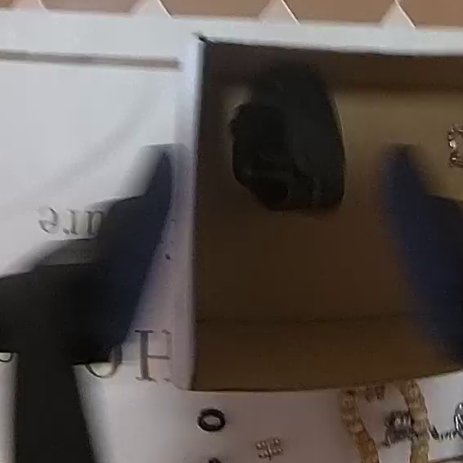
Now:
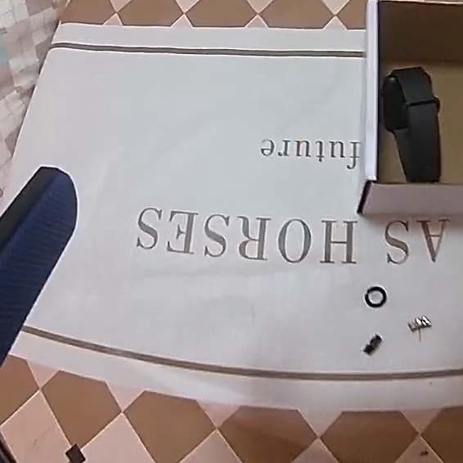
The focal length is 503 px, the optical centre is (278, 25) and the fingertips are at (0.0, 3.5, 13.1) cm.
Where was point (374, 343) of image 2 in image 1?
out of view
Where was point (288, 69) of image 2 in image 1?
[71, 85]
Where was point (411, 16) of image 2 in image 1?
[260, 65]
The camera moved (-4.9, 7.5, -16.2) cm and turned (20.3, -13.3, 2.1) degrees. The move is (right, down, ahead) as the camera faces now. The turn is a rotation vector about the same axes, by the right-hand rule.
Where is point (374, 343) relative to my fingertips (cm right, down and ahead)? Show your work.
In image 1: out of view, so can't triangulate
Depth: about 25.2 cm
Right of the camera: about 5.7 cm
Down from the camera: about 18.9 cm
Offset = (right, down, depth) - fingertips = (5.7, 18.9, 25.2) - (0.0, 3.5, 13.1) = (5.7, 15.4, 12.1) cm
If I closed now, would that point be between the fingertips? no
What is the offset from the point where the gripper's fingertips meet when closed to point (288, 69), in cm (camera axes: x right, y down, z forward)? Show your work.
In image 1: (71, 85)
Lens distortion: noticeable, but triangulation still works here
Corrected for the turn = (71, 85) rotated by (-20.3, 13.3, -2.1) degrees = (189, 278)
Shift in y = 278 - 69 = 209 px
Pixels from centre = 278 - 25 = 253 px
Depth = (focal length * move down - pixels from centre * move ahead) / shift = (503 * 7.5 - 253 * (-16.2)) / 209 = (3772.5 - (-4098.6)) / 209 = 7871.1 / 209 = 37.7 cm
Right of the camera = (x - centre x) * depth / focal length = (288 - 278) * 37.7 / 503 = 0.7 cm
Down from the camera = (y - centre y) * depth / focal length = (69 - 25) * 37.7 / 503 = 3.3 cm
Offset = (right, down, depth) - fingertips = (0.7, 3.3, 37.7) - (0.0, 3.5, 13.1) = (0.7, -0.2, 24.6) cm
If I closed now, would that point be between the fingertips? no
